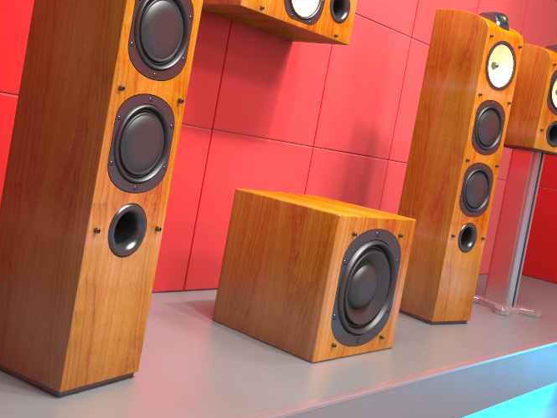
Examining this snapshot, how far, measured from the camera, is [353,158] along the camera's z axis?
2801 mm

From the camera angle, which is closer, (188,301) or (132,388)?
(132,388)

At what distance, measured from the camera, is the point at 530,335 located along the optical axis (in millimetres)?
2549

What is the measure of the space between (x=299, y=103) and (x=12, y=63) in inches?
41.5

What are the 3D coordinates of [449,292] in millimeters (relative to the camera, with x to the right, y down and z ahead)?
(562, 274, 2453)

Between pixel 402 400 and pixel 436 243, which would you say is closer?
pixel 402 400

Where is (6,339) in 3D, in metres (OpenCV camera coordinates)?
(-0.50, 0.24, 1.37)

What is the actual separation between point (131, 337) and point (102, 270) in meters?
0.18

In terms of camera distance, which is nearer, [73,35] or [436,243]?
[73,35]

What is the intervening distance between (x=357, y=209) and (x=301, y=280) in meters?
0.31

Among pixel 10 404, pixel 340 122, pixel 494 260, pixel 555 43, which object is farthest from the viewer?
pixel 555 43

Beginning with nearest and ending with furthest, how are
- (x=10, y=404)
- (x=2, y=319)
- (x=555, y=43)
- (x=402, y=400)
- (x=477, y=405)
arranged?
(x=10, y=404) → (x=2, y=319) → (x=402, y=400) → (x=477, y=405) → (x=555, y=43)

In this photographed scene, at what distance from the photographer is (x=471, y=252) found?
8.17 feet

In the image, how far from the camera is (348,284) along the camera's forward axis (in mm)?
1824

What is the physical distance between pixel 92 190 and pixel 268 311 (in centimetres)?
73

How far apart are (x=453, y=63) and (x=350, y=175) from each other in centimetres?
60

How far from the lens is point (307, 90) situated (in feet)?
8.26

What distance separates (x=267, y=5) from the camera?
1962 mm

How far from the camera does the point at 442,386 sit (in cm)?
192

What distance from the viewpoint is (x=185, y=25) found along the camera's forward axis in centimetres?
137

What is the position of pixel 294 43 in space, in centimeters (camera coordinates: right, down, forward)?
(5, -55, 242)

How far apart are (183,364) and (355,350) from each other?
505mm

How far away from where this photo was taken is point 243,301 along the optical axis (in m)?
1.93
